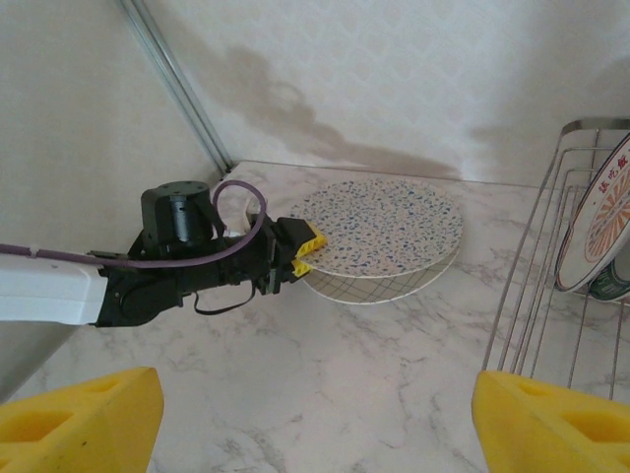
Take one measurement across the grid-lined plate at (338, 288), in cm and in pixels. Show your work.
Actual size ~ 17.1 cm
Edge pixels: (315, 291), (443, 271)
Size in the image = sqrt((443 - 315)**2 + (291 - 271)**2) = 130 px
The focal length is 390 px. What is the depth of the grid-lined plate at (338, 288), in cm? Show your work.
Depth = focal length * actual size / size in the image = 390 * 17.1 / 130 = 51.3 cm
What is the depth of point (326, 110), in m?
0.66
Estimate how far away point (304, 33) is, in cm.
56.5
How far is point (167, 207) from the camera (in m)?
0.37
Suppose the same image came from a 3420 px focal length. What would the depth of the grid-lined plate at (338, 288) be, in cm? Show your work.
Depth = focal length * actual size / size in the image = 3420 * 17.1 / 130 = 449.9 cm
